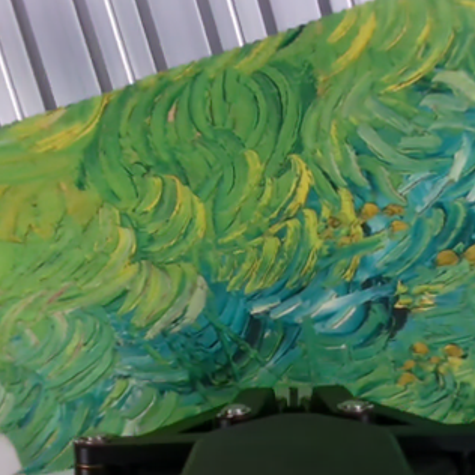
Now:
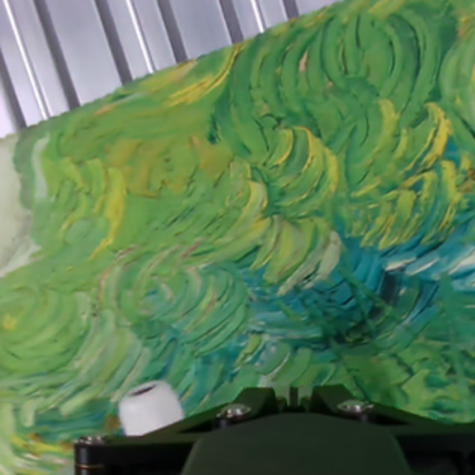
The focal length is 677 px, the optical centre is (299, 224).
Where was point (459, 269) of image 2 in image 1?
[320, 313]
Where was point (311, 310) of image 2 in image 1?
[179, 353]
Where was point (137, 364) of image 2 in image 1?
[0, 410]
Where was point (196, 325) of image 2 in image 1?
[61, 370]
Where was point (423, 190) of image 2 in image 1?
[286, 236]
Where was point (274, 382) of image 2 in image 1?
[141, 425]
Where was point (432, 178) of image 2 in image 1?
[295, 225]
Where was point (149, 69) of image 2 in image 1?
[18, 117]
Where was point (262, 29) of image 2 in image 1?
[131, 81]
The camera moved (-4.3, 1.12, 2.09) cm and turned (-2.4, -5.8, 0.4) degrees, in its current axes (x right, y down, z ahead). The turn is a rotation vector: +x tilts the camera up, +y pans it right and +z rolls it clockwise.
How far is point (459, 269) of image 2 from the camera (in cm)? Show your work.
Match in image 1: (320, 313)
Lens distortion: small
Without the rotation = (320, 313) rotated by (2.4, 5.8, -0.4) degrees = (389, 285)
Shift in x = 389 − 459 = -70 px
Pixels from centre = 389 − 299 = 90 px
Depth = (focal length × move right − pixels from centre × move ahead) ÷ shift = (677 × (-4.3) − 90 × 2.09) ÷ (-70) = (-2911.1 − 188.1) ÷ (-70) = -3099.2 ÷ (-70) = 44.3 cm
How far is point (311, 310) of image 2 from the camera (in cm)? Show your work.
Match in image 1: (179, 353)
Lens distortion: small
Without the rotation = (179, 353) rotated by (2.4, 5.8, -0.4) degrees = (250, 323)
Shift in x = 250 − 311 = -61 px
Pixels from centre = 250 − 299 = -49 px
Depth = (focal length × move right − pixels from centre × move ahead) ÷ shift = (677 × (-4.3) − (-49) × 2.09) ÷ (-61) = (-2911.1 − (-102.41)) ÷ (-61) = -2808.69 ÷ (-61) = 46.0 cm
